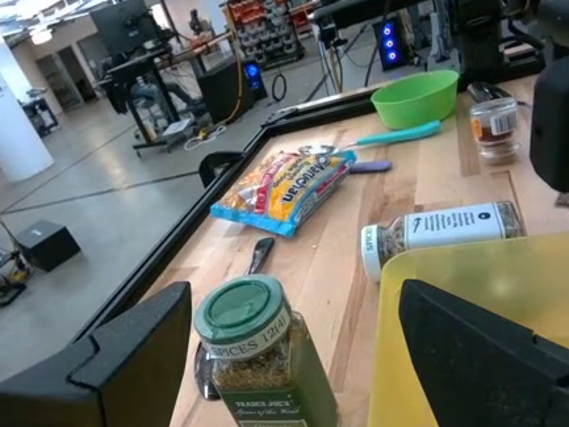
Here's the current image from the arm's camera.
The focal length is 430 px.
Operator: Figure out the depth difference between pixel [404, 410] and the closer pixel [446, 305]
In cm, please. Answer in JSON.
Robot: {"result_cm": 12.0}
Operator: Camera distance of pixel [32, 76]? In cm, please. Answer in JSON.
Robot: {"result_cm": 539.5}
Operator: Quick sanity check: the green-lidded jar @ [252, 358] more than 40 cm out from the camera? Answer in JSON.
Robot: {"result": false}
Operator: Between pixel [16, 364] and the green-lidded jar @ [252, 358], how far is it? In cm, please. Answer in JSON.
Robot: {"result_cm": 239.6}
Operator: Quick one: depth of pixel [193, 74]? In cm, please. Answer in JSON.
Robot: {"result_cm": 496.7}
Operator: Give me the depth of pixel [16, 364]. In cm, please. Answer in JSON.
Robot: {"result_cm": 204.8}
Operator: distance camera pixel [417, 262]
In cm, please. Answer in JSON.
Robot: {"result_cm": 25.2}
